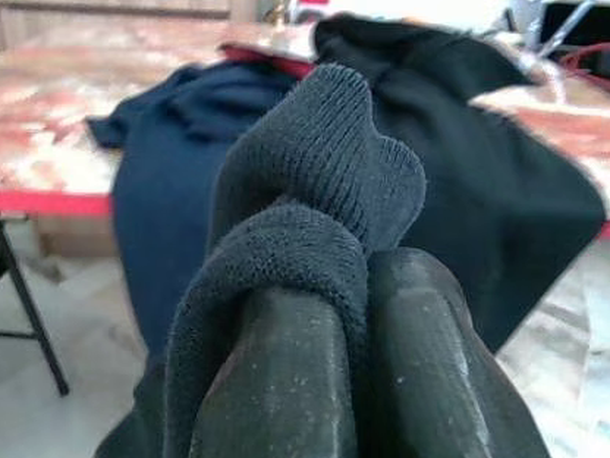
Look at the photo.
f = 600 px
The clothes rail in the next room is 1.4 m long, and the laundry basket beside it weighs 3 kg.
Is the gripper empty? No, it isn't.
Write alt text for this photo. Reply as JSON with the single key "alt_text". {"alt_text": "Dark gripper fingers pinching a ribbed grey cloth, with navy and black fabric draped over a red-edged table behind"}
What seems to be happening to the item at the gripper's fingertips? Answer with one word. Grasping
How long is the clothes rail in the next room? The clothes rail is 1.4 m long.
how far apart the point at (596, 432) and the knit fabric at pixel (311, 190)
(in centimetres) Number only. 135.2
What's the depth to the point at (491, 251) (centimetres)? Number only. 44.1
